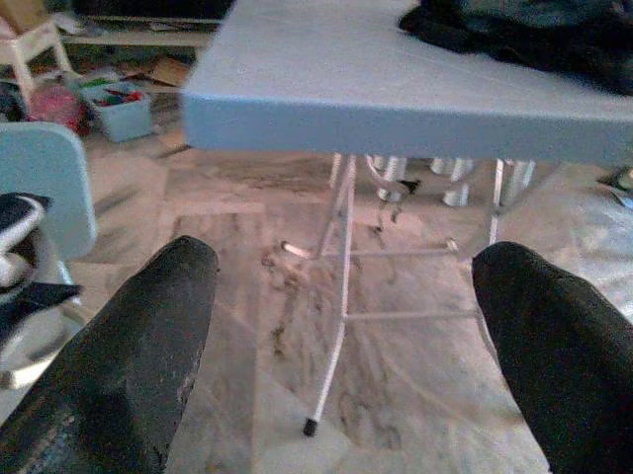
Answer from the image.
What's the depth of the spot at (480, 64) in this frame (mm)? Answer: About 394 mm
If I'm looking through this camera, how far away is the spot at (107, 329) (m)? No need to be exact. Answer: About 0.06 m
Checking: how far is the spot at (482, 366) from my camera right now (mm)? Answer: About 1019 mm
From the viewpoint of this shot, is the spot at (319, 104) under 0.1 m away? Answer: No
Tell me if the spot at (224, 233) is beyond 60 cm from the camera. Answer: Yes
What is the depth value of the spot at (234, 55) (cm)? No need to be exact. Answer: About 36 cm
